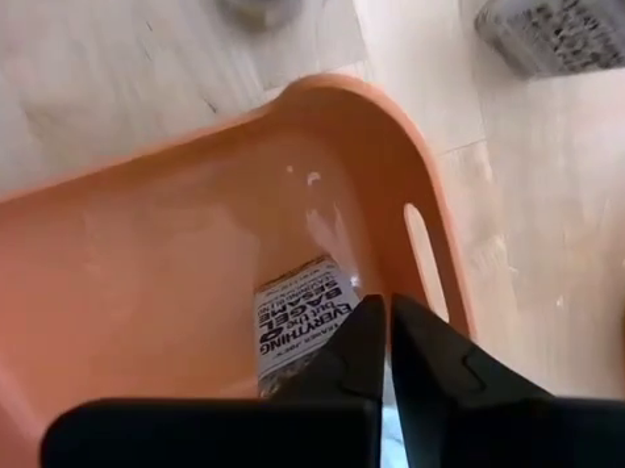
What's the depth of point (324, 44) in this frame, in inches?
It's roughly 7.2 inches from the lens.
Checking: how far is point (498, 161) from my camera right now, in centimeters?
Its depth is about 20.5 centimeters.
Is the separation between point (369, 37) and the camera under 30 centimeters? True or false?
true
